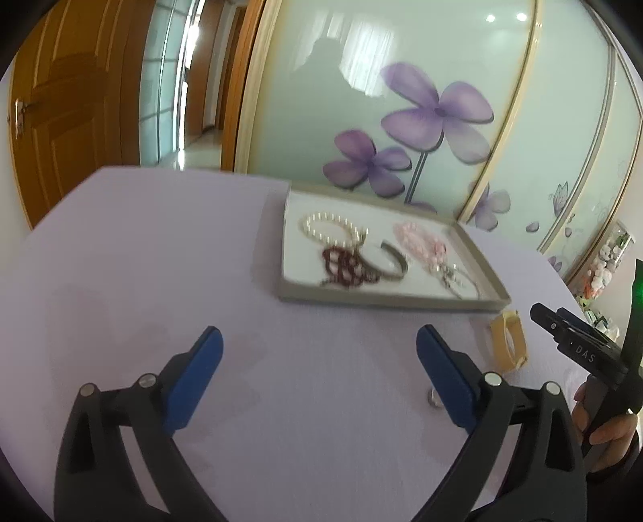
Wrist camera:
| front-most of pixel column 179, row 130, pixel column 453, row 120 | pixel column 453, row 120 |
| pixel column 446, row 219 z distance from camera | 39.0 cm |
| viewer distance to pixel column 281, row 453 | 11.9 cm |
